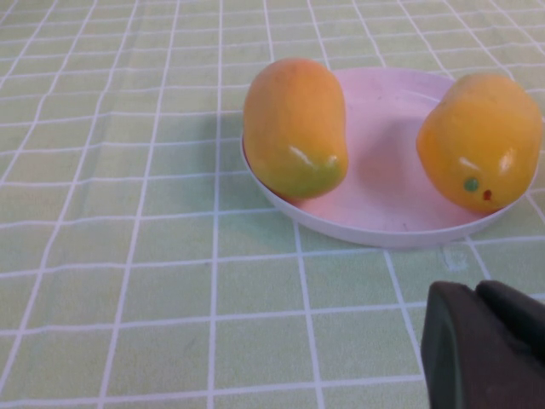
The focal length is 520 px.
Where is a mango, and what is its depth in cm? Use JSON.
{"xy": [294, 117], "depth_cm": 29.0}
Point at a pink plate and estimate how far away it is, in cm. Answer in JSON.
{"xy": [387, 204], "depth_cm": 31.8}
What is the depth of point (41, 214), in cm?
32.6
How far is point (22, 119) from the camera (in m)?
0.411
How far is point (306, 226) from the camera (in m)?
0.309
